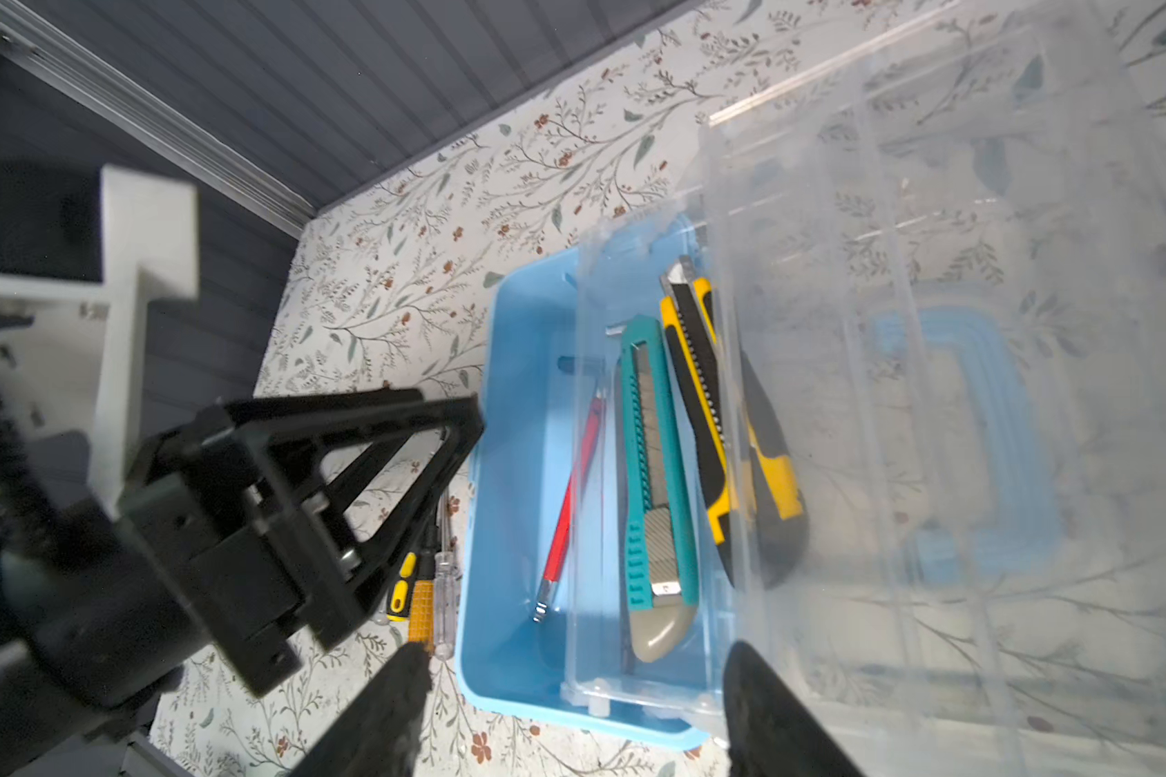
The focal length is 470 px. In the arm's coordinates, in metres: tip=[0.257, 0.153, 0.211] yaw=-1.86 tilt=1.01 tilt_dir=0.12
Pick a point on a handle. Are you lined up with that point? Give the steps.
Handle: at (949, 323)
Where the gripper would land if lowered straight down: (769, 642)
Error right in the picture ≈ 0.119 m
Error up in the picture ≈ 0.147 m
Picture right, in the arm's axes = (cos(yaw), sin(yaw)) = (cos(-1.86), sin(-1.86)) = (-0.285, -0.958)
Picture up, in the arm's axes = (-sin(yaw), cos(yaw)) = (0.958, -0.285)
Move = error right × picture right + error up × picture up = 0.119 × (-0.285, -0.958) + 0.147 × (0.958, -0.285) = (0.107, -0.156) m
Goal = tip + move = (0.257, 0.153) + (0.107, -0.156) = (0.364, -0.003) m
Length of the move = √(0.107² + (-0.156)²) = 0.189 m
Lined up (within 0.02 m)? 0.189 ≥ 0.02, so no
